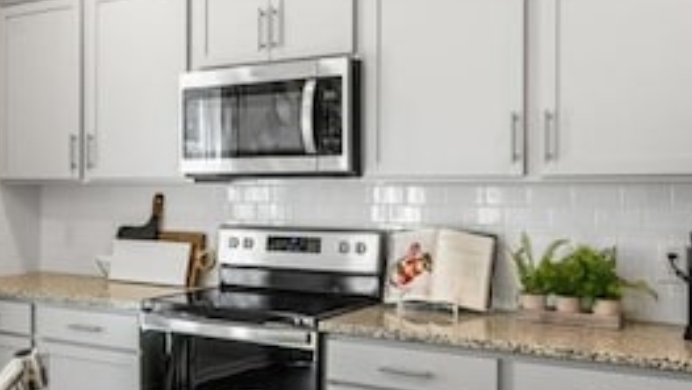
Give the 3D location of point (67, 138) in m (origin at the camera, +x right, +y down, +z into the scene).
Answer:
(-1.25, -0.26, 3.67)

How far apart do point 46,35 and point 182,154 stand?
0.97 metres

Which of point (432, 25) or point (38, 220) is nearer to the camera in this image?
point (432, 25)

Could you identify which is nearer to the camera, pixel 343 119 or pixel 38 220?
pixel 343 119

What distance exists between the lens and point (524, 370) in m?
2.45

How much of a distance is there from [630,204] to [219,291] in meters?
1.56

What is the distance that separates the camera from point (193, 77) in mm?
3290

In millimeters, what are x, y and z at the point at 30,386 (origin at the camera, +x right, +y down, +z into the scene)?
(-431, 260, 1092)

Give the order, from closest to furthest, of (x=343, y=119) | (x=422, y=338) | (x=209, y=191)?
(x=422, y=338) < (x=343, y=119) < (x=209, y=191)

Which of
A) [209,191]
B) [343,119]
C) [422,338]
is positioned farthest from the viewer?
[209,191]

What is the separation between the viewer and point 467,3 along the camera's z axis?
2902mm

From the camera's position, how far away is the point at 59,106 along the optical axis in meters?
3.69

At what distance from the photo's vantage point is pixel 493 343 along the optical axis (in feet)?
8.09

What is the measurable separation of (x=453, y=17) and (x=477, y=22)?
8cm

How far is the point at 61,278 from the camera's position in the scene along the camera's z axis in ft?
12.7

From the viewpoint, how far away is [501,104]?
9.33 feet

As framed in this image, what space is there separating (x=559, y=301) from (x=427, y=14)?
1.03 metres

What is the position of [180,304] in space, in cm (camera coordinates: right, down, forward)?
(-60, 39, 299)

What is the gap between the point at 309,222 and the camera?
347 cm

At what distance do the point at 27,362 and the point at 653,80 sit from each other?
6.87 ft

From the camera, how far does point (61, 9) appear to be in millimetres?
3685

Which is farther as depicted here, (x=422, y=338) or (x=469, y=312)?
(x=469, y=312)

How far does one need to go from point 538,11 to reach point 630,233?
780 mm
